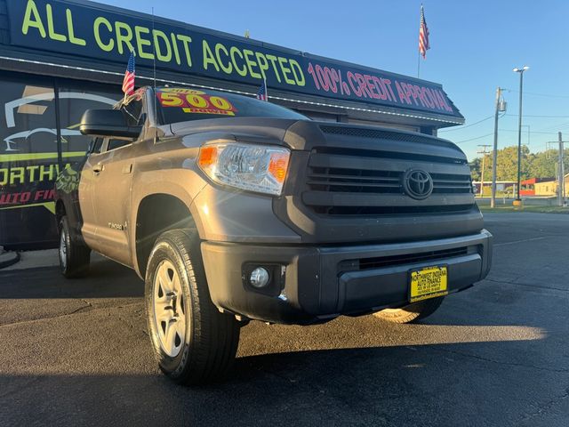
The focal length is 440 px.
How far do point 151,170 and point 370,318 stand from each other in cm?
231

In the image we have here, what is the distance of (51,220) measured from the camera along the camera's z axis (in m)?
8.29

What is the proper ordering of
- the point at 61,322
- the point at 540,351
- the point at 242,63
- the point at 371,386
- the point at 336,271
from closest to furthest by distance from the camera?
the point at 336,271, the point at 371,386, the point at 540,351, the point at 61,322, the point at 242,63

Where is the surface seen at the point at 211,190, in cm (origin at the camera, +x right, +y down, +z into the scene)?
(-39, -12, 235)

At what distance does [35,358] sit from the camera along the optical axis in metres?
3.05

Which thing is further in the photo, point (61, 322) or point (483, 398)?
point (61, 322)

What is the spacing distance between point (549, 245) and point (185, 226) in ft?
28.4

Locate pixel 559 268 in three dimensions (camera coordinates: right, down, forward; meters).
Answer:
(4.00, 0.80, 6.42)

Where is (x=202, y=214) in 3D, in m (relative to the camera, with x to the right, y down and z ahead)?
(-0.44, 0.01, 2.36)

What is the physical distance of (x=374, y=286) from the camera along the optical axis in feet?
7.54

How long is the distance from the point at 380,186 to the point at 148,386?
181 centimetres

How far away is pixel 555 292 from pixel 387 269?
3.65 m

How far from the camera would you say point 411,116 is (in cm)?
1375

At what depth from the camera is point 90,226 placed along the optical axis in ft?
14.5

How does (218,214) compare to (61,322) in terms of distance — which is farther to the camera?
(61,322)

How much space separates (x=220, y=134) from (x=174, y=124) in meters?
0.77

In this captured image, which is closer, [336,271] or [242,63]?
[336,271]

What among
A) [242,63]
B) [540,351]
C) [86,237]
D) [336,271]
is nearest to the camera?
[336,271]

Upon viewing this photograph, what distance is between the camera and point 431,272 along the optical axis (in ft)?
8.43

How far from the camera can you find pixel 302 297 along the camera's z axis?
2137mm

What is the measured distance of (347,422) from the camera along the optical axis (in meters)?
2.22

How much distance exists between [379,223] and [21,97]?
789 centimetres

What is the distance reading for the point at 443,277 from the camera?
2.64m
